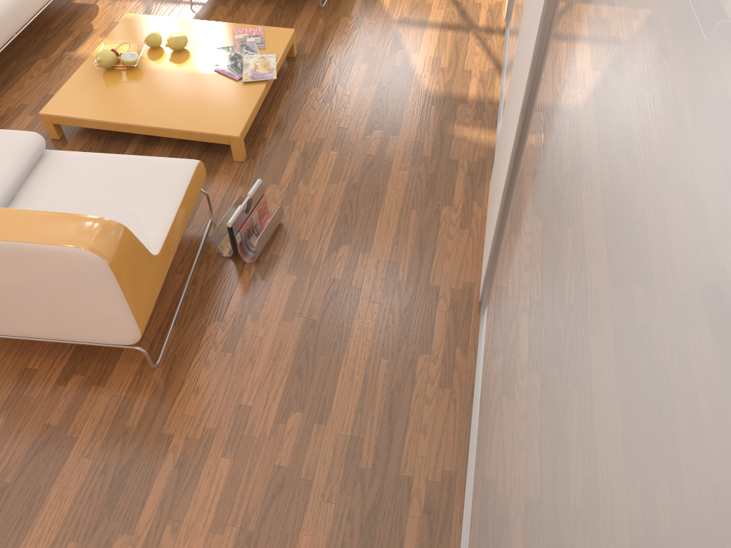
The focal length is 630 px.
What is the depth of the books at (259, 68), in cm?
326.5
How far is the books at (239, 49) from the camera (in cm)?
336.6
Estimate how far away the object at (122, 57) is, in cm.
330.1
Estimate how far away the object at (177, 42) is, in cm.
336.9
